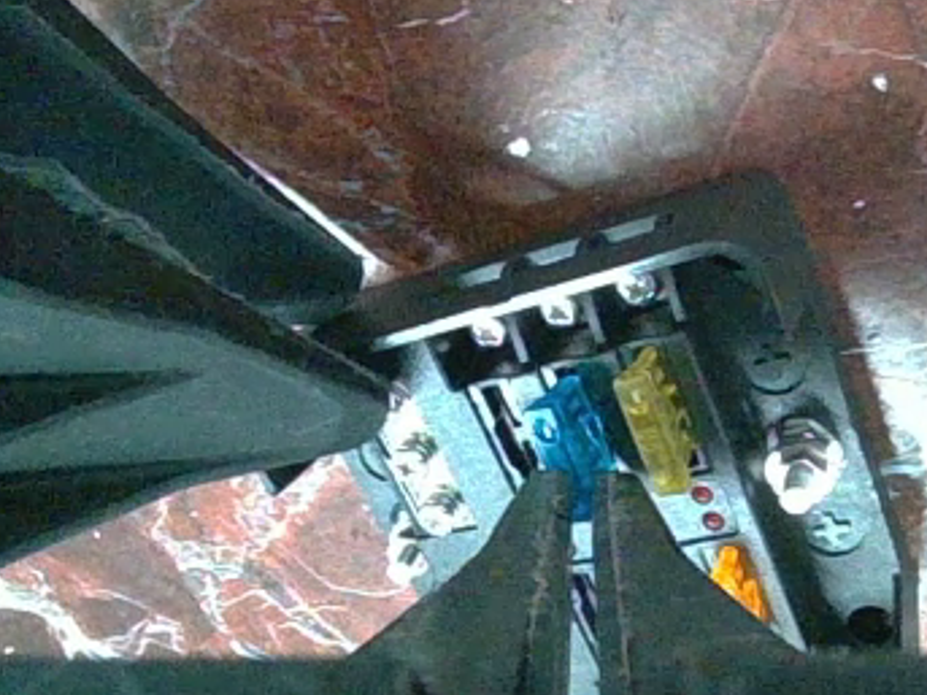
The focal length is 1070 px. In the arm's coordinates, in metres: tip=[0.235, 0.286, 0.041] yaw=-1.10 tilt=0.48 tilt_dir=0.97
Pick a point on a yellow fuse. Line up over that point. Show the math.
Yellow fuse: at (647, 393)
Going straight down, the gripper lands at: (572, 457)
Gap right in the image: about 0.011 m
Gap up in the image: about 0.012 m
Image right, in the arm's axes = (cos(yaw), sin(yaw)) = (cos(-1.10), sin(-1.10)) = (0.454, -0.891)
Image up, in the arm's axes = (-sin(yaw), cos(yaw)) = (0.891, 0.454)
Move = gap right * image right + gap up * image up = 0.011 * (0.454, -0.891) + 0.012 * (0.891, 0.454) = (0.016, -0.004) m
Target = tip + move = (0.235, 0.286) + (0.016, -0.004) = (0.251, 0.282) m
Length of the move = sqrt(0.016^2 + (-0.004)^2) = 0.016 m
Lined up before moving (within 0.02 m)? 0.016 < 0.02, so yes
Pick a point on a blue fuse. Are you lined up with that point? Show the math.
Blue fuse: at (563, 420)
Going straight down, the gripper lands at: (572, 457)
Gap right in the image: about -0.001 m
Gap up in the image: about 0.006 m
Image right, in the arm's axes = (cos(yaw), sin(yaw)) = (cos(-1.10), sin(-1.10)) = (0.454, -0.891)
Image up, in the arm's axes = (-sin(yaw), cos(yaw)) = (0.891, 0.454)
Move = gap right * image right + gap up * image up = -0.001 * (0.454, -0.891) + 0.006 * (0.891, 0.454) = (0.005, 0.004) m
Target = tip + move = (0.235, 0.286) + (0.005, 0.004) = (0.240, 0.290) m
Length of the move = sqrt(0.005^2 + 0.004^2) = 0.006 m
Lined up (within 0.02 m)? 0.006 < 0.02, so yes
